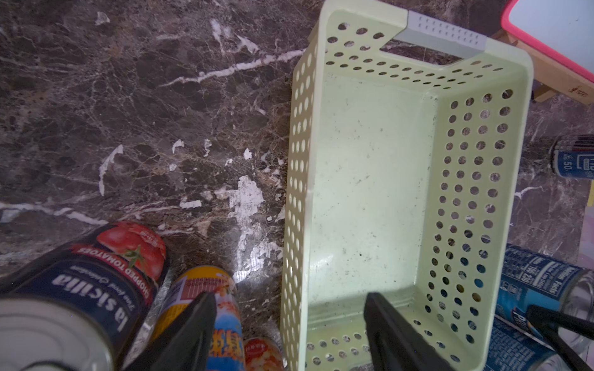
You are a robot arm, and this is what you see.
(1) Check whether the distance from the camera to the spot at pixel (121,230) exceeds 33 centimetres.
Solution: nope
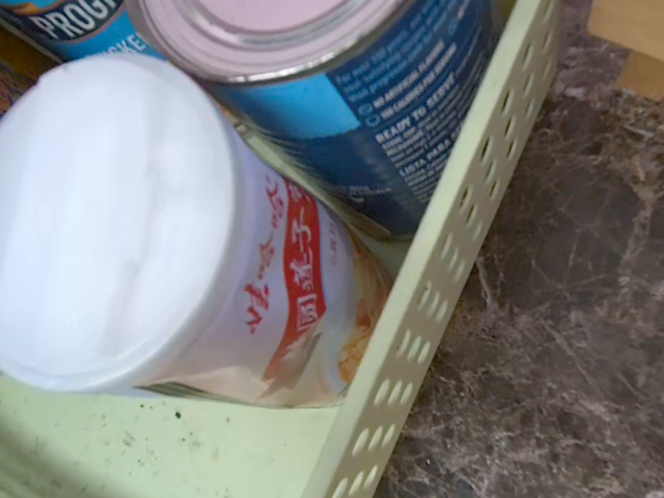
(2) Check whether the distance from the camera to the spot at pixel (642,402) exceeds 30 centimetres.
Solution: nope
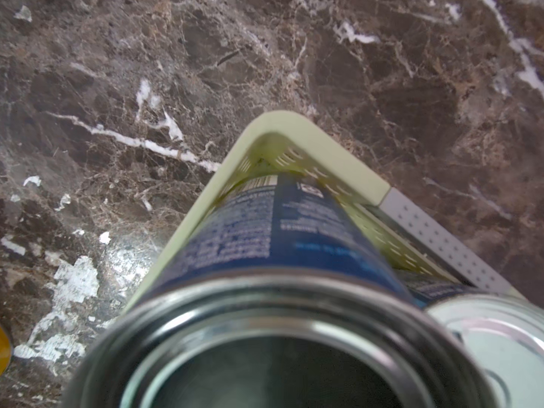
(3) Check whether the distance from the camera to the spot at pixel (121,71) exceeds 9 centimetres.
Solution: yep
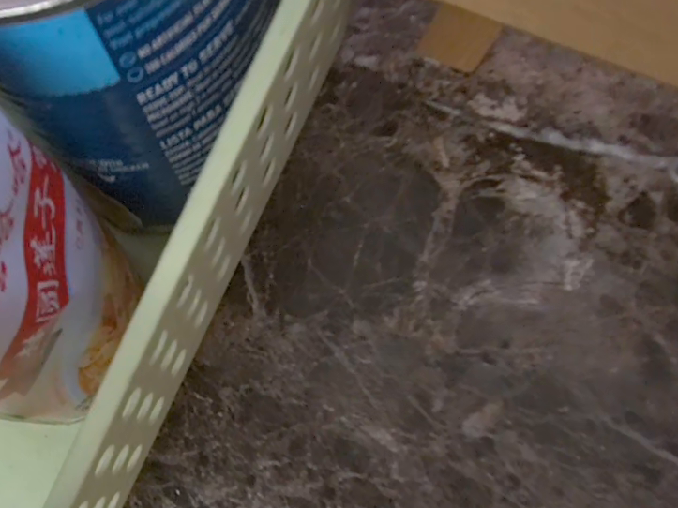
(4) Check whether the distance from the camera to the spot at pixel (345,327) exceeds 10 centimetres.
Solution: yep
